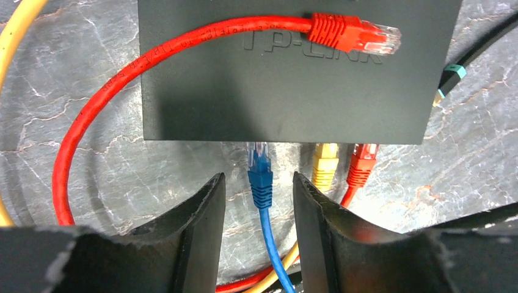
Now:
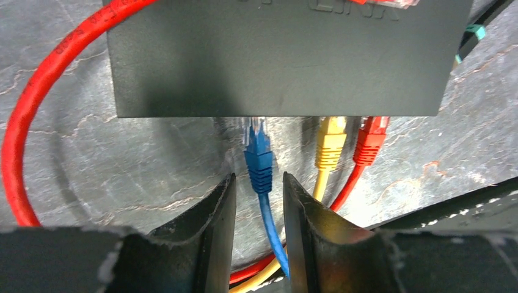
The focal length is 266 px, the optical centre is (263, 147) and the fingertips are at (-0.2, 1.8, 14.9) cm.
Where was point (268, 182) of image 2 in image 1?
[268, 198]
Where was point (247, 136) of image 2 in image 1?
[251, 157]
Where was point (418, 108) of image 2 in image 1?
[403, 138]
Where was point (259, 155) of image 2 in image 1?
[261, 175]
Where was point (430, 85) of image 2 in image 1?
[413, 118]
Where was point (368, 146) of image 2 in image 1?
[359, 169]
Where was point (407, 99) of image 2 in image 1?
[392, 129]
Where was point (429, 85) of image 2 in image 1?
[412, 117]
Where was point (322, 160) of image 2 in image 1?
[317, 181]
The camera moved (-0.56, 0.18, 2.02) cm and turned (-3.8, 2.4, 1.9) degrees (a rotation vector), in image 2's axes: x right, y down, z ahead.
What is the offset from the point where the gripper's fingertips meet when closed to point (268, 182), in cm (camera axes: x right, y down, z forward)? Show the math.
In image 1: (268, 198)
Lens distortion: small, but the parallax is too slight for a reliable depth
Estimated depth: about 13.8 cm
Right of the camera = (x - centre x) * depth / focal length = (268 - 263) * 13.8 / 266 = 0.3 cm
Down from the camera = (y - centre y) * depth / focal length = (182 - 147) * 13.8 / 266 = 1.8 cm
Offset = (right, down, depth) - fingertips = (0.3, 1.8, 13.8) - (-0.2, 1.8, 14.9) = (0.5, 0.0, -1.1) cm
If I closed now, would that point be between the fingertips? yes
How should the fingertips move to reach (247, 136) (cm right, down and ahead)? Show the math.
In image 1: (251, 157)
Lens distortion: small
Corrected for the turn = (251, 157) rotated by (3.8, -2.4, -1.9) degrees = (240, 140)
Parallax in x = 240 - 247 = -7 px, too small to triangulate
Estimated depth: about 13.7 cm
Right of the camera = (x - centre x) * depth / focal length = (247 - 263) * 13.7 / 266 = -0.8 cm
Down from the camera = (y - centre y) * depth / focal length = (136 - 147) * 13.7 / 266 = -0.6 cm
Offset = (right, down, depth) - fingertips = (-0.8, -0.6, 13.7) - (-0.2, 1.8, 14.9) = (-0.6, -2.4, -1.2) cm
If I closed now, would that point be between the fingertips? no
